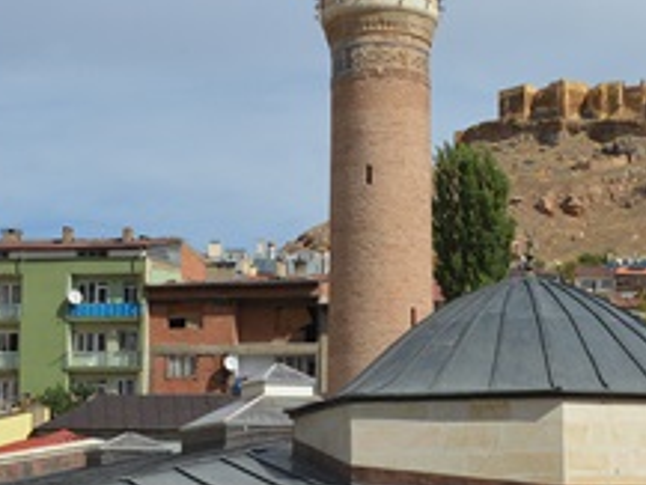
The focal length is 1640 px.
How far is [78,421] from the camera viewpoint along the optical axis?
5910cm

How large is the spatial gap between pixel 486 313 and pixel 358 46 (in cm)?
2645

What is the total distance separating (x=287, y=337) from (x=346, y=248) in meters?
26.9

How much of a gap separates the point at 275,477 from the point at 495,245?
48177 millimetres

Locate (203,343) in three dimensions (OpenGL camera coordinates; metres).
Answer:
(-5.29, -4.55, -74.44)

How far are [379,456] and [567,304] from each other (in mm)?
3720

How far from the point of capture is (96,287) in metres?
77.8

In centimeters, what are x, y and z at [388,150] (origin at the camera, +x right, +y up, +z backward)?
(186, 261, -4649)

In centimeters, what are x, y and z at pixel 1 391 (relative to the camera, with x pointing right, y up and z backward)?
(-1510, -704, -7931)

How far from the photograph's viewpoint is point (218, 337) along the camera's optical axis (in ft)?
244

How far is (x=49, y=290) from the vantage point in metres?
78.4

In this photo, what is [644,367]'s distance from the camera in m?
20.2

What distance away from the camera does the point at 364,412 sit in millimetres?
19730

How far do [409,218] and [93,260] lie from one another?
3387 cm

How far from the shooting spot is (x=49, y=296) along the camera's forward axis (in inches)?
3085

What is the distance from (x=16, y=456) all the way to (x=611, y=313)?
15841 mm

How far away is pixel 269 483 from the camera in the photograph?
19.0m

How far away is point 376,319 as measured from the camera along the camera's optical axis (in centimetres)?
4586
